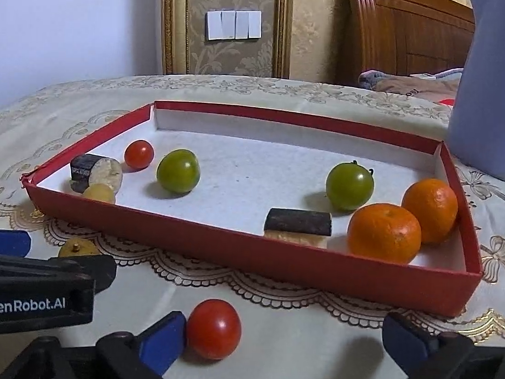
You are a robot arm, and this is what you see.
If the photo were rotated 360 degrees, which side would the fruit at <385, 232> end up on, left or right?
right
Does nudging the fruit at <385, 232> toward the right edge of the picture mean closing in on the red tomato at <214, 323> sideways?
no
